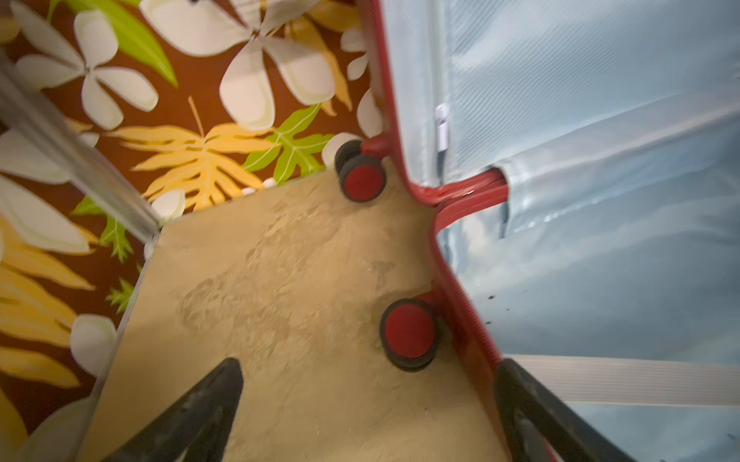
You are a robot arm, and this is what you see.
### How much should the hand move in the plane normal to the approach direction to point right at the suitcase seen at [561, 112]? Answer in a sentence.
That's 7.0 inches to the right and 2.7 inches up.

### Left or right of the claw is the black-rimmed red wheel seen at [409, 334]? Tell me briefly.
Right.

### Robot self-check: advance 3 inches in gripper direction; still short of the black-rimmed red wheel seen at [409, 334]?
yes

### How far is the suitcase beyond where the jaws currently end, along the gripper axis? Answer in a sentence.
I'd say 7.6 inches.

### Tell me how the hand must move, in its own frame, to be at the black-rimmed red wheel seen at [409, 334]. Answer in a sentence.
In the end effector's own frame, reaching the black-rimmed red wheel seen at [409, 334] takes a move of 1.5 inches to the right, 3.9 inches down and 4.2 inches forward.

